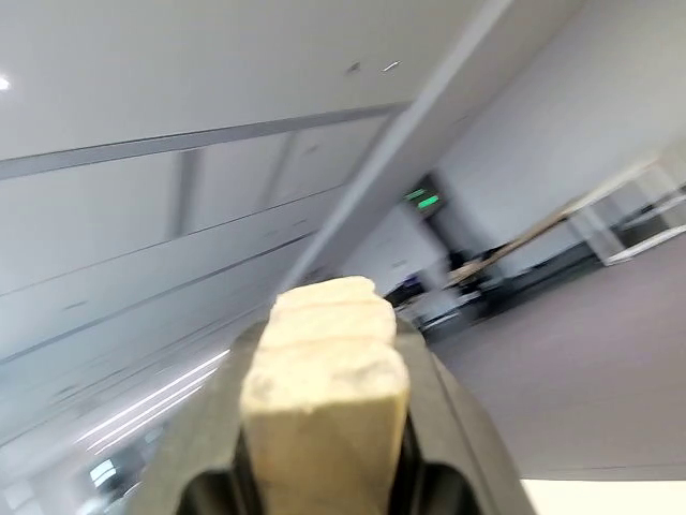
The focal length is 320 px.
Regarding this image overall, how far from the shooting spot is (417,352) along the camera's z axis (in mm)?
70

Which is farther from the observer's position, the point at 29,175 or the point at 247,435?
the point at 29,175

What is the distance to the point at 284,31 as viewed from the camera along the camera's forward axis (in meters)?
1.506

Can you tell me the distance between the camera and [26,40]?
1.027 metres

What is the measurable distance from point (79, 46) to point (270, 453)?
1.653m

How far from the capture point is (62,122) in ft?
4.320

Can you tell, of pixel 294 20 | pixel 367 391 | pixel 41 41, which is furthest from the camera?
pixel 294 20

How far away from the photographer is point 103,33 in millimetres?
1143

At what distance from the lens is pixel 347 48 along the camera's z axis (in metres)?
1.777

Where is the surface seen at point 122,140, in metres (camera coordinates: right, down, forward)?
(-1.016, -0.662, 1.526)

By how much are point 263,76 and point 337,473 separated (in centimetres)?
195.8

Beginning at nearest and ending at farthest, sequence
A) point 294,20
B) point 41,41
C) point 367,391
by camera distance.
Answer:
point 367,391 → point 41,41 → point 294,20

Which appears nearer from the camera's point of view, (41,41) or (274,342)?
(274,342)

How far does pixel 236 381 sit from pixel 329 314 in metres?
0.024

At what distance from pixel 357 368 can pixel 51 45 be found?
5.392ft

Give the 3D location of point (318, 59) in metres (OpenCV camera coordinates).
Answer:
(-0.111, -1.184, 1.741)

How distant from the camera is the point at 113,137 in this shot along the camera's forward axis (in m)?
1.490

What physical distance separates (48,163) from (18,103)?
0.323m

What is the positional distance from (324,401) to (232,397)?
2.0cm

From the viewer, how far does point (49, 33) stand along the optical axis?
1052 mm

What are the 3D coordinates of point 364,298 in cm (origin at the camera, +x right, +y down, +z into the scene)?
(0.6, 0.4, 8.1)

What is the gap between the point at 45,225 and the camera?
168.9 cm

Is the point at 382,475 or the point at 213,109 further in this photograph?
the point at 213,109
